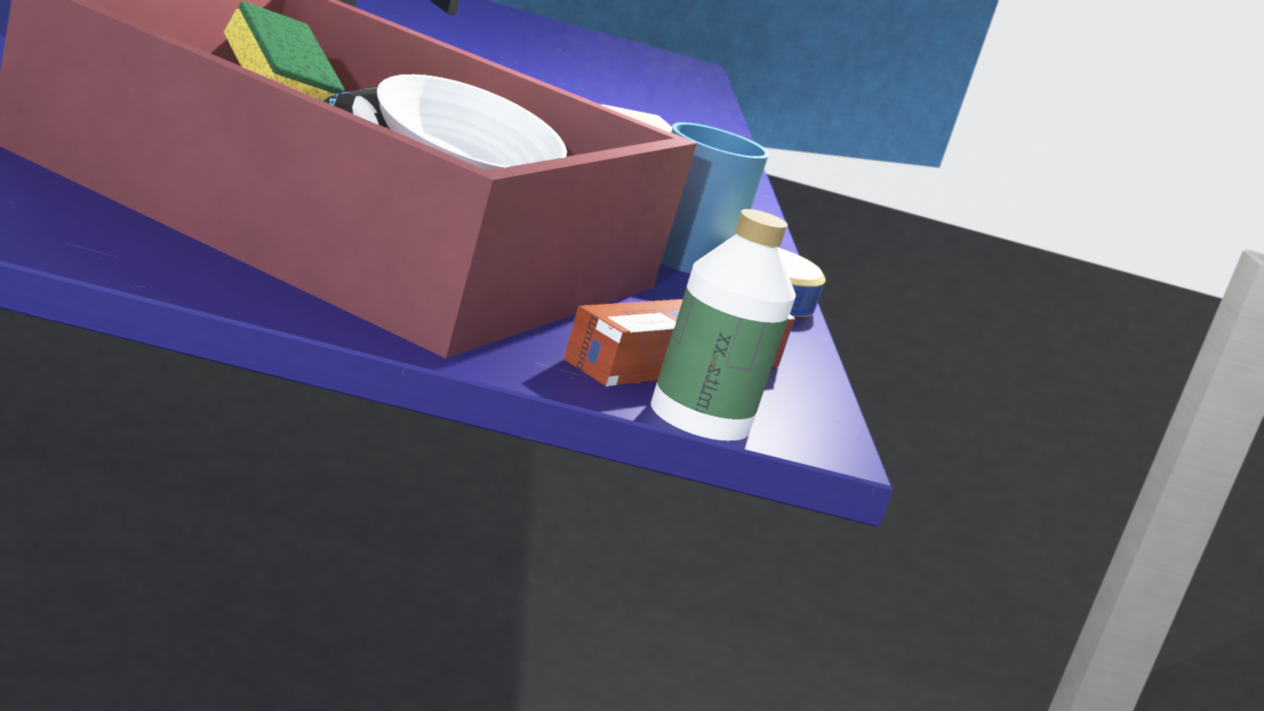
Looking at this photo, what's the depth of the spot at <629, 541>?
2.94 m

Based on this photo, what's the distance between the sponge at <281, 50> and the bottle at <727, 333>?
0.41 m

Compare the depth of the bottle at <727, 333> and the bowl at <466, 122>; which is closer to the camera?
the bottle

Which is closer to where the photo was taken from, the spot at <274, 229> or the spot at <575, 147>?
the spot at <274, 229>

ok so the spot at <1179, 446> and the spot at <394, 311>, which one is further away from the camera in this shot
the spot at <1179, 446>

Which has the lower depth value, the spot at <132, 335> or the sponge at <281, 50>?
the spot at <132, 335>

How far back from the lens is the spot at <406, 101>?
1.25 m

